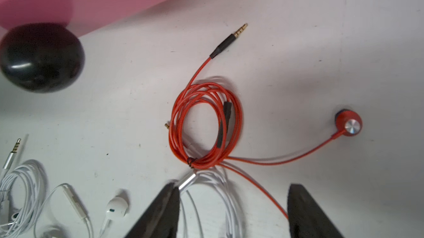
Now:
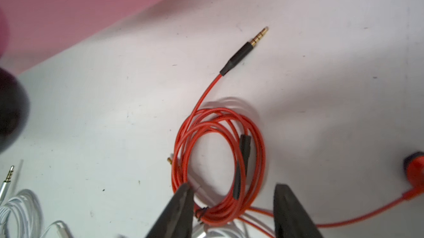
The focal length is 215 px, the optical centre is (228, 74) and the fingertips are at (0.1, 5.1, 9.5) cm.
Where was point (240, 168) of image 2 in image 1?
[222, 127]
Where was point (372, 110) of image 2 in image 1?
[317, 82]
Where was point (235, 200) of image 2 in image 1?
[217, 150]
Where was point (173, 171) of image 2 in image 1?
[169, 133]
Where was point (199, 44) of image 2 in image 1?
[193, 35]
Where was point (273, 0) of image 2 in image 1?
[252, 3]
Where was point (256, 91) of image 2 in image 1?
[237, 71]
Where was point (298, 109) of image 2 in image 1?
[267, 84]
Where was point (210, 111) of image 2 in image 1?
[201, 85]
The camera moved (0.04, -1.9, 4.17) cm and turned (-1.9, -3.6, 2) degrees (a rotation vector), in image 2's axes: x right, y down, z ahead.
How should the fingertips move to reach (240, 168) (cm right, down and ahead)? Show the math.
In image 1: (222, 127)
Lens distortion: small
With the camera's turn undone = (222, 127) rotated by (1.9, 3.6, -2) degrees = (237, 119)
Disparity in y = 119 - 168 = -49 px
Pixels from centre = 119 - 74 = 45 px
Depth = (focal length * move down - pixels from centre * move ahead) / disparity = (215 * (-1.9) - 45 * 4.17) / (-49) = (-408.5 - 187.65) / (-49) = -596.15 / (-49) = 12.2 cm
Right of the camera ≈ 0.6 cm
Down from the camera ≈ 5.0 cm
From the fingertips = (right, down, depth) - fingertips = (0.6, 5.0, 12.2) - (0.1, 5.1, 9.5) = (0.5, -0.1, 2.7) cm
Would closing now pinch that exact spot? no
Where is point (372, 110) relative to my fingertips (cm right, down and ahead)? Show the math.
In image 1: (317, 82)
Lens distortion: small
With the camera's turn undone = (317, 82) rotated by (1.9, 3.6, -2) degrees = (333, 72)
Disparity in x = 333 - 372 = -39 px
Pixels from centre = 333 - 228 = 105 px
Depth = (focal length * move right - pixels from centre * move ahead) / disparity = (215 * 0.04 - 105 * 4.17) / (-39) = (8.6 - 437.85) / (-39) = -429.25 / (-39) = 11.0 cm
Right of the camera = (x - centre x) * depth / focal length = (372 - 228) * 11.0 / 215 = 7.4 cm
Down from the camera = (y - centre y) * depth / focal length = (110 - 74) * 11.0 / 215 = 1.8 cm
From the fingertips = (right, down, depth) - fingertips = (7.4, 1.8, 11.0) - (0.1, 5.1, 9.5) = (7.3, -3.3, 1.5) cm
Would closing now pinch that exact spot? no
